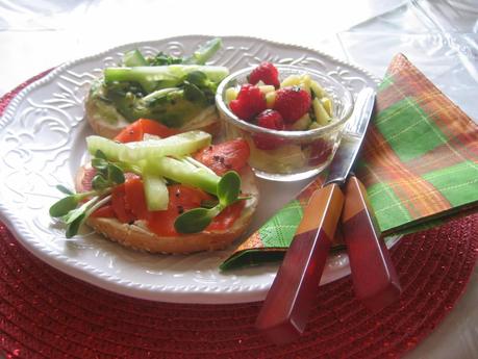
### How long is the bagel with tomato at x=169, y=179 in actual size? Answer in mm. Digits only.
133

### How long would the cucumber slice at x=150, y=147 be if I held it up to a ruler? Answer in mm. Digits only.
82

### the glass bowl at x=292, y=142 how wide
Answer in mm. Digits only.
87

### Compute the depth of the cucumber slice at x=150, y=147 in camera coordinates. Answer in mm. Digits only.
565

